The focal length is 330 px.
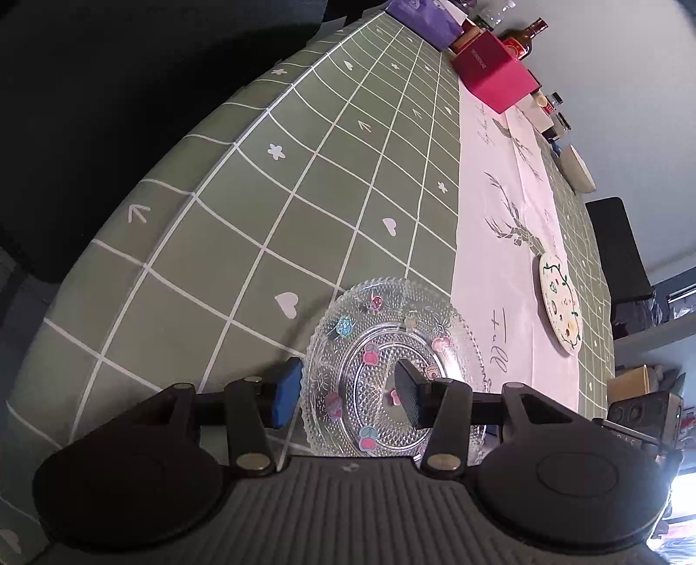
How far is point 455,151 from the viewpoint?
0.359 metres

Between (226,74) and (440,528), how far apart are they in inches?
11.42

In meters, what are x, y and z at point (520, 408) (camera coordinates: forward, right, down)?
(0.078, 0.048, 0.033)

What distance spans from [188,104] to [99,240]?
0.377 feet

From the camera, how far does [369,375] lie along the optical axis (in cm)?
17.6

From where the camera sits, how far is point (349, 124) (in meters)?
0.261

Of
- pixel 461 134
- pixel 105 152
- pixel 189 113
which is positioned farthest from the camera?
pixel 461 134

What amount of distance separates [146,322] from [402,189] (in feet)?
0.728

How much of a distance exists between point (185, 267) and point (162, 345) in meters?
0.041

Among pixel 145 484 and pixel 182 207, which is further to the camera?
pixel 182 207

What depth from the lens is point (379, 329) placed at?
0.189 meters

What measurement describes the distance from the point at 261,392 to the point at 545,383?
0.338m

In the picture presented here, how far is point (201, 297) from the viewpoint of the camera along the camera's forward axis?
0.150 meters

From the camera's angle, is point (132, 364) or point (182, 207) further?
point (182, 207)

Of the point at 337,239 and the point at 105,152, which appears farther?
the point at 337,239

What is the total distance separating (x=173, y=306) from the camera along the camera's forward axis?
14.0cm

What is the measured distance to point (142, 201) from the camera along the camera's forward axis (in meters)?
0.142

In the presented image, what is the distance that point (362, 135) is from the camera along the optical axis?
0.872ft

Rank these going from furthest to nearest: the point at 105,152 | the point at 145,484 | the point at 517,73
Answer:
the point at 517,73, the point at 105,152, the point at 145,484

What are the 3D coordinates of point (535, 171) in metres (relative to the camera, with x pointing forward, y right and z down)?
(0.550, 0.378, -0.243)

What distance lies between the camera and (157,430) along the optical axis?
0.064 metres

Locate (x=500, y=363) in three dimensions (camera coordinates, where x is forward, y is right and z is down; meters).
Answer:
(0.270, 0.138, 0.067)

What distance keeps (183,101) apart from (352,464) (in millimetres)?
224
